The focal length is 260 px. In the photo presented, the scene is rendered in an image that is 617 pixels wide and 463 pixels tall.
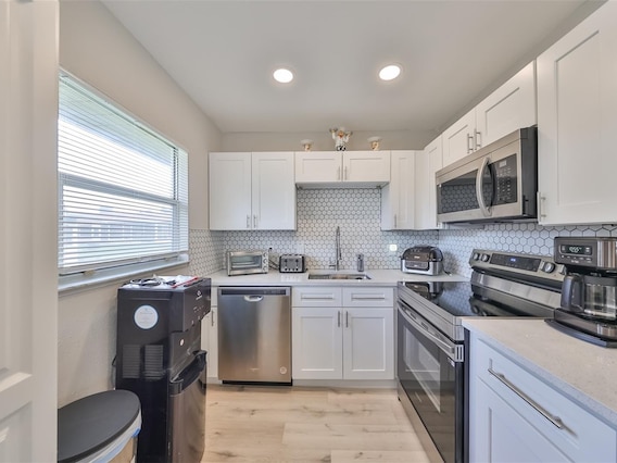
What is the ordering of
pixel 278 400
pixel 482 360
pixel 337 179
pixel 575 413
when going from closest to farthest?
pixel 575 413 < pixel 482 360 < pixel 278 400 < pixel 337 179

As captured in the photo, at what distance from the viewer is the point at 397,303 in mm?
2187

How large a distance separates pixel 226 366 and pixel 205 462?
0.75 metres

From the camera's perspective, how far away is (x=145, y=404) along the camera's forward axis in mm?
1236

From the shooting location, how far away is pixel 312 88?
207cm

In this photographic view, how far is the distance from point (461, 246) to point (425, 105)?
4.40 ft

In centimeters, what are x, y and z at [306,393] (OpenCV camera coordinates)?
(-1, 138, 220)

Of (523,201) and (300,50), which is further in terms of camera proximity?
(300,50)

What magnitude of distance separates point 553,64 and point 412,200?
1.49 metres

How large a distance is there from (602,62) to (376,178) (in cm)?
169

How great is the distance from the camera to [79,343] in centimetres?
118

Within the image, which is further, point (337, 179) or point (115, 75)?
point (337, 179)

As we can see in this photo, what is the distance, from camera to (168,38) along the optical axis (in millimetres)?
1558

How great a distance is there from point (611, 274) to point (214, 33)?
7.12 ft

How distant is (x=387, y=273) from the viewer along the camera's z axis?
2.70m

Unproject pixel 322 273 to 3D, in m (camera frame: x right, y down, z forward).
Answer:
(0.15, 0.45, 2.81)

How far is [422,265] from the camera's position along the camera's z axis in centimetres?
252

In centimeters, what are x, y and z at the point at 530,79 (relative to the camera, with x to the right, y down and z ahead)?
(108, -73, 126)

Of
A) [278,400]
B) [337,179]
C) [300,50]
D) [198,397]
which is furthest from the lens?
[337,179]

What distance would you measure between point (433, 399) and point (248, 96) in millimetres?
2541

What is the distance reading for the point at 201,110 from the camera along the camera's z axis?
8.00 ft

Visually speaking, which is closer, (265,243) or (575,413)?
(575,413)

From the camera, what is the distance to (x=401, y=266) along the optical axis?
276 cm
